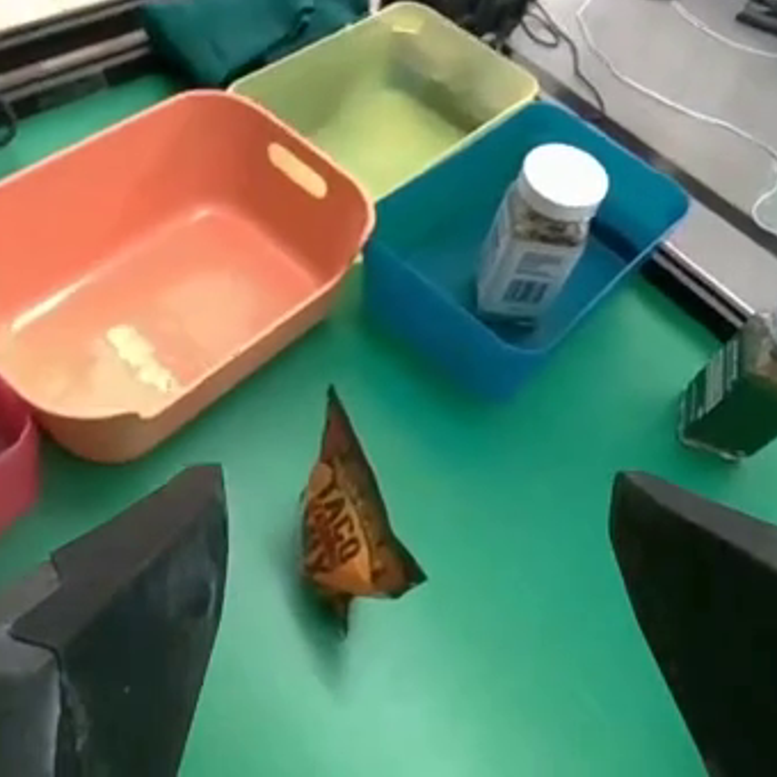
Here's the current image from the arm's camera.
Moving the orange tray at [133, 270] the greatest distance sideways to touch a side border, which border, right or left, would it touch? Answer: Right
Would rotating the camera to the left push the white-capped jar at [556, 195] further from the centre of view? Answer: Yes
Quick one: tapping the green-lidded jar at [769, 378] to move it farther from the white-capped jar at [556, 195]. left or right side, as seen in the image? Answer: Left
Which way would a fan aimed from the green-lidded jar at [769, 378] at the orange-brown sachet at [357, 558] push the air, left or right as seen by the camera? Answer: Left
